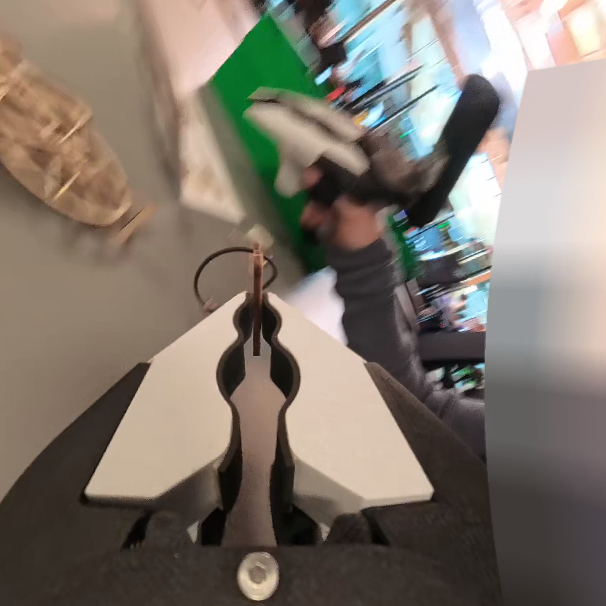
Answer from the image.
I'm trying to tell which is farther from the camera, the surface at (235, 125) or the surface at (219, 20).
Answer: The surface at (219, 20)
I'm trying to tell which is farther from the camera, the surface at (371, 221) or the surface at (219, 493).
Answer: The surface at (371, 221)
I'm trying to tell which is farther from the camera, the surface at (38, 21) or the surface at (142, 78).
Answer: The surface at (142, 78)
Tell me the distance from the viewpoint to the surface at (247, 475).
Answer: 19.9 centimeters
